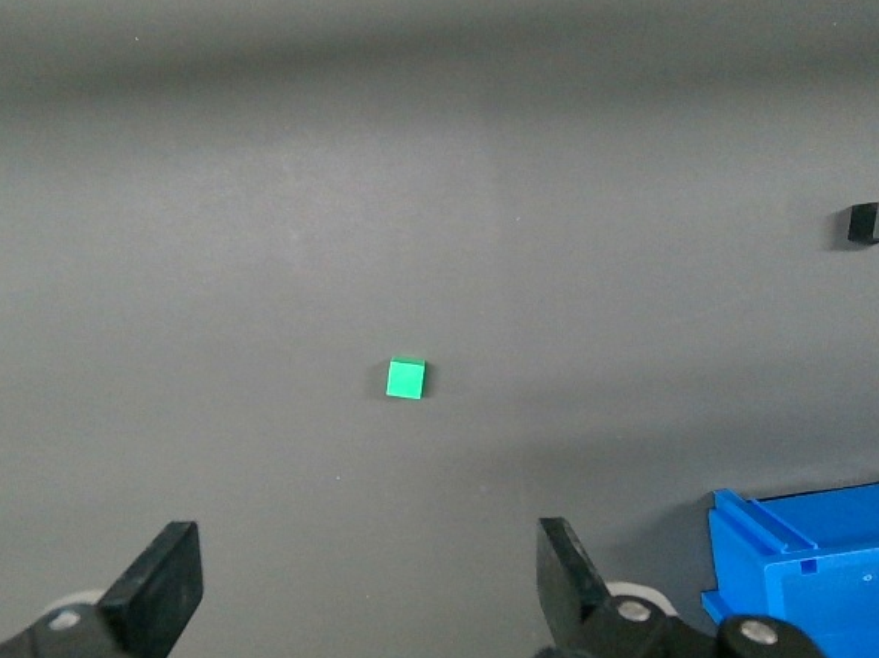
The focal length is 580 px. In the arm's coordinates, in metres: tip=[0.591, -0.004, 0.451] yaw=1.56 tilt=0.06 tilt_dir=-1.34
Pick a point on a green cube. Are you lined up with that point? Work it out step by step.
Green cube: at (407, 371)
Spot straight below the gripper: (423, 354)
Error right in the image ≈ -0.017 m
Error up in the image ≈ -0.016 m
Image right, in the arm's axes = (cos(yaw), sin(yaw)) = (cos(1.56), sin(1.56)) = (0.011, 1.000)
Image up, in the arm's axes = (-sin(yaw), cos(yaw)) = (-1.000, 0.011)
Move = error right · image right + error up · image up = -0.017 · (0.011, 1.000) + (-0.016) · (-1.000, 0.011) = (0.016, -0.017) m
Target = tip + move = (0.591, -0.004) + (0.016, -0.017) = (0.607, -0.021) m
Distance to move = √(0.016² + (-0.017)²) = 0.023 m
Lined up (within 0.02 m)? 0.023 ≥ 0.02, so no
